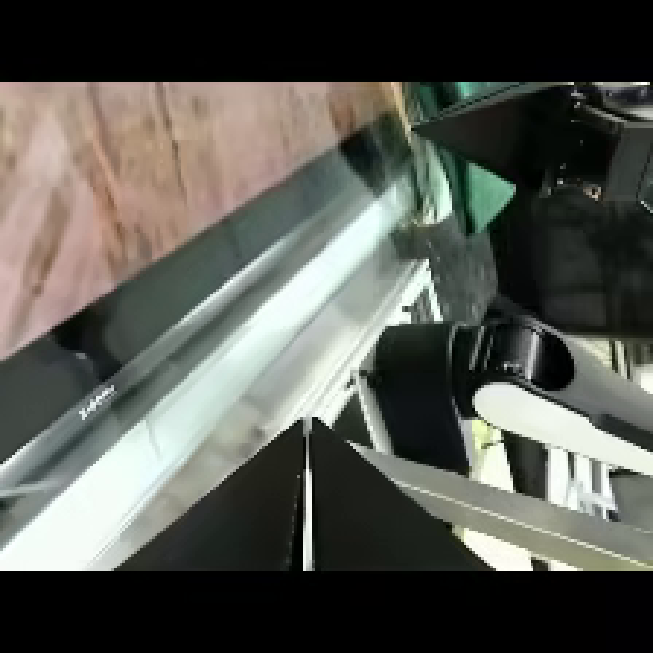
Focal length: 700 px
- Pixel [138, 467] from pixel [231, 100], distance, in millimeters? Roughly is fine. Return JSON.
- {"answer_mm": 266}
- How far is pixel [464, 190] from pixel [217, 429], in millimeters? Roughly is fine. Return JSON.
- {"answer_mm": 487}
- I wonder if pixel [231, 100] is further away from the camera than pixel [491, 403]. Return JSON.
- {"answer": false}
